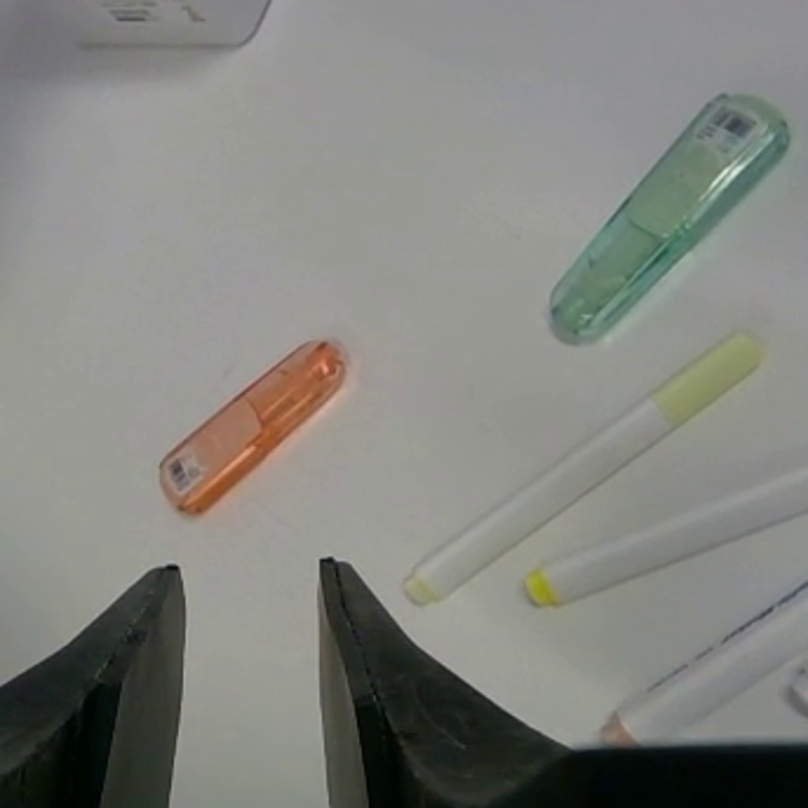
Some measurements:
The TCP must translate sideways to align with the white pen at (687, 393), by 12.0 cm right.
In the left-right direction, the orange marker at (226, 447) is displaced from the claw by 1.4 cm left.
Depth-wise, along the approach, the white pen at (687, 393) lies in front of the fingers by 10.1 cm.
